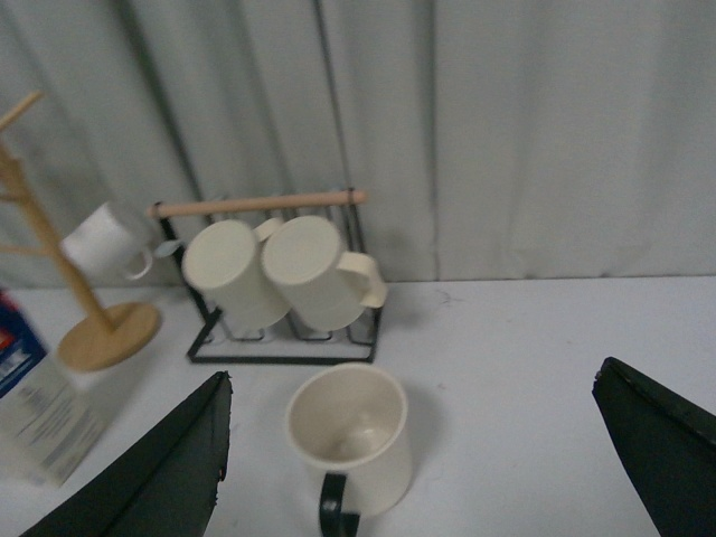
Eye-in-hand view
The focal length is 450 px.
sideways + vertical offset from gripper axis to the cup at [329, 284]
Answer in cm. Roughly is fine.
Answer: left by 4 and down by 14
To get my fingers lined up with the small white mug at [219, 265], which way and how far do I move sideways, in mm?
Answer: left by 137
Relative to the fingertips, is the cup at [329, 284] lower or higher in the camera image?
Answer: Higher
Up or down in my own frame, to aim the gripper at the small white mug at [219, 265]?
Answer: down
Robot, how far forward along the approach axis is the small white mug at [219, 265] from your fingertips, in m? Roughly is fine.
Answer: 0.28
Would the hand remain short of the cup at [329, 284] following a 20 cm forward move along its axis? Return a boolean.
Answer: True
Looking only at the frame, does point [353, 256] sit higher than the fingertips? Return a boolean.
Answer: True
